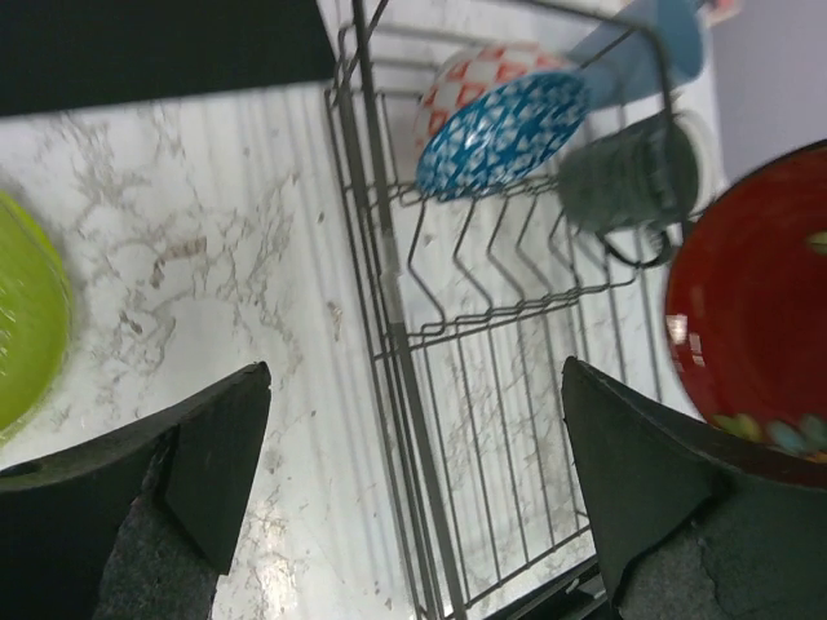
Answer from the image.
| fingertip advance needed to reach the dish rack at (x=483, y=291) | 19.0 centimetres |
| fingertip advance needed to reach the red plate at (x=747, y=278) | 5.3 centimetres |
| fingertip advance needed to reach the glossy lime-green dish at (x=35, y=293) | 7.5 centimetres |
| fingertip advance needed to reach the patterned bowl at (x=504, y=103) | 17.1 centimetres |
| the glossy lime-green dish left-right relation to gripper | left |
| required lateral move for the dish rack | right |
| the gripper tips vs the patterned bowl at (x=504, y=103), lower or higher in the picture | lower |
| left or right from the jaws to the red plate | right |
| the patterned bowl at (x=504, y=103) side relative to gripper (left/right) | right |
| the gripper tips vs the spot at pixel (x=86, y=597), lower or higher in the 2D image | higher |
